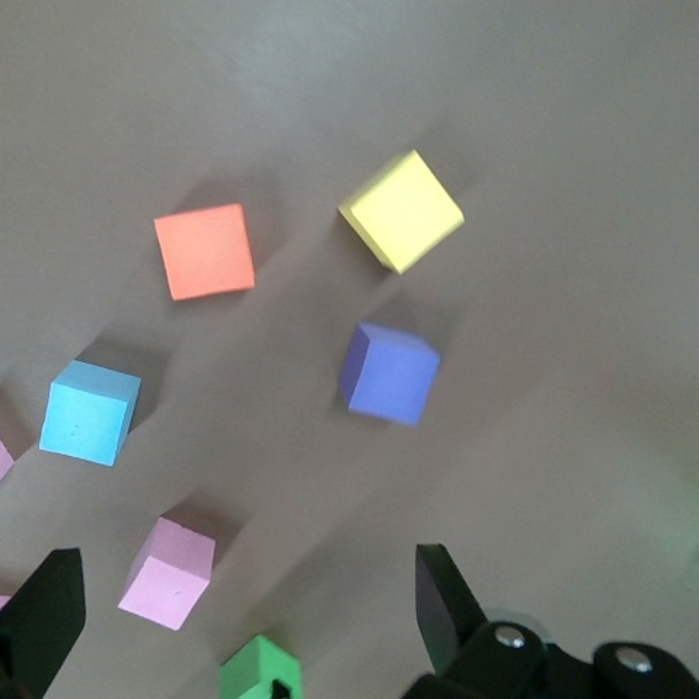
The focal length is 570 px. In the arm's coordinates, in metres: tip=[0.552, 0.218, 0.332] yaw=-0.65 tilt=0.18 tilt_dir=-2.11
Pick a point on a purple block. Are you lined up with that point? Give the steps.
Purple block: pixel (389, 373)
Where the gripper would land: (262, 306)
Offset right in the picture ≈ 0.100 m
Offset up in the picture ≈ -0.042 m
Picture right, in the arm's axes = (cos(yaw), sin(yaw)) = (cos(-0.65), sin(-0.65)) = (0.796, -0.605)
Picture up, in the arm's axes = (-sin(yaw), cos(yaw)) = (0.605, 0.796)
Move = offset right · picture right + offset up · picture up = 0.100 · (0.796, -0.605) + (-0.042) · (0.605, 0.796) = (0.054, -0.094) m
Target = tip + move = (0.552, 0.218) + (0.054, -0.094) = (0.606, 0.124) m
Distance to move = √(0.054² + (-0.094)²) = 0.108 m
Lined up (within 0.02 m)? 0.108 ≥ 0.02, so no
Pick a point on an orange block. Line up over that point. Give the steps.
Orange block: pixel (207, 252)
Where the gripper would land: (262, 306)
Offset right in the picture ≈ -0.038 m
Offset up in the picture ≈ 0.054 m
Picture right, in the arm's axes = (cos(yaw), sin(yaw)) = (cos(-0.65), sin(-0.65)) = (0.796, -0.605)
Picture up, in the arm's axes = (-sin(yaw), cos(yaw)) = (0.605, 0.796)
Move = offset right · picture right + offset up · picture up = -0.038 · (0.796, -0.605) + 0.054 · (0.605, 0.796) = (0.002, 0.066) m
Target = tip + move = (0.552, 0.218) + (0.002, 0.066) = (0.554, 0.284) m
Distance to move = √(0.002² + 0.066²) = 0.066 m
Lined up before the move (within 0.02 m)? 0.066 ≥ 0.02, so no
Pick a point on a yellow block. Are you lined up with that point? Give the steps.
Yellow block: pixel (401, 211)
Where the gripper would land: (262, 306)
Offset right in the picture ≈ 0.102 m
Offset up in the picture ≈ 0.082 m
Picture right, in the arm's axes = (cos(yaw), sin(yaw)) = (cos(-0.65), sin(-0.65)) = (0.796, -0.605)
Picture up, in the arm's axes = (-sin(yaw), cos(yaw)) = (0.605, 0.796)
Move = offset right · picture right + offset up · picture up = 0.102 · (0.796, -0.605) + 0.082 · (0.605, 0.796) = (0.131, 0.004) m
Target = tip + move = (0.552, 0.218) + (0.131, 0.004) = (0.683, 0.222) m
Distance to move = √(0.131² + 0.004²) = 0.131 m
Lined up (within 0.02 m)? 0.131 ≥ 0.02, so no
